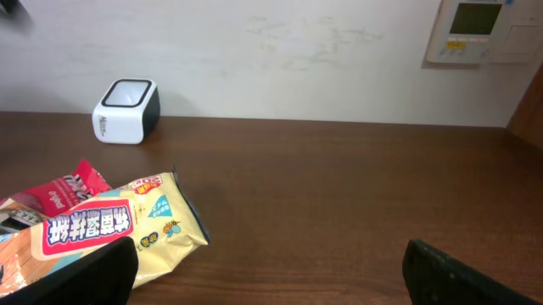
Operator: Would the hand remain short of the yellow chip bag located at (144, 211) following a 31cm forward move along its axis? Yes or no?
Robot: No
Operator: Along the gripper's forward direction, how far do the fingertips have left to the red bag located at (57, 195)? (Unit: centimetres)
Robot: Around 19.4cm
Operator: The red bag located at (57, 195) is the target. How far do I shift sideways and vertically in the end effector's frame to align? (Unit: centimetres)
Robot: Left by 24.8cm and down by 10.7cm
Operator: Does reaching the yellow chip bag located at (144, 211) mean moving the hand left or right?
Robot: Left
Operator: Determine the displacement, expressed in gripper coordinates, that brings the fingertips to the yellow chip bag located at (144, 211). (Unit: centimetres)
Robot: Left by 13.2cm, down by 10.6cm and forward by 16.4cm
